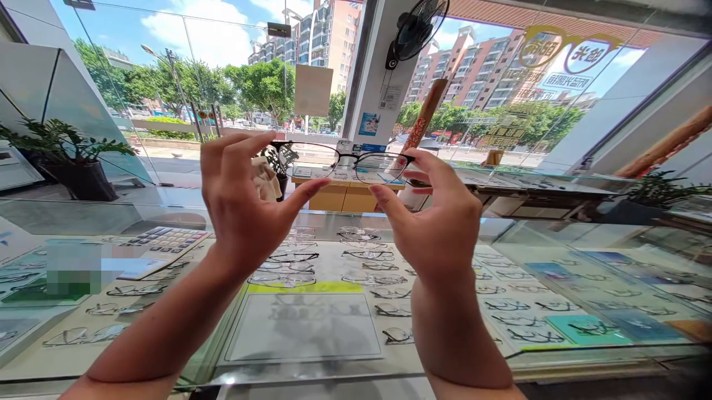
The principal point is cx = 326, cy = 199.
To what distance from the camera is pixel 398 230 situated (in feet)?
0.537

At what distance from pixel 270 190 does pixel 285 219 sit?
50mm

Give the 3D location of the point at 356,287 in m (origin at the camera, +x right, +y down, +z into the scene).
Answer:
(0.101, 0.401, 0.591)

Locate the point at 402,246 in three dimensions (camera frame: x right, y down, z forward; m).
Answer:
(0.071, 0.058, 0.163)

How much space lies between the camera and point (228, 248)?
15.3 centimetres

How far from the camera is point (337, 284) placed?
0.602 metres

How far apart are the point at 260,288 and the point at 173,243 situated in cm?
31.2

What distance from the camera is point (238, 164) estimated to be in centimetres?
12.8

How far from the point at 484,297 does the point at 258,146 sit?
0.931 metres

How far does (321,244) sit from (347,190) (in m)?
1.258

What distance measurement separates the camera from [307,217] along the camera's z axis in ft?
7.601

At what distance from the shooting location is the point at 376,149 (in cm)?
207.8

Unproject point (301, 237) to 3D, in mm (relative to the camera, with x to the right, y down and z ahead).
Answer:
(-81, 159, 544)

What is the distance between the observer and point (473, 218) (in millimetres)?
140

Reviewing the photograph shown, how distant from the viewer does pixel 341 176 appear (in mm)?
1904

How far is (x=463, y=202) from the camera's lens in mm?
136
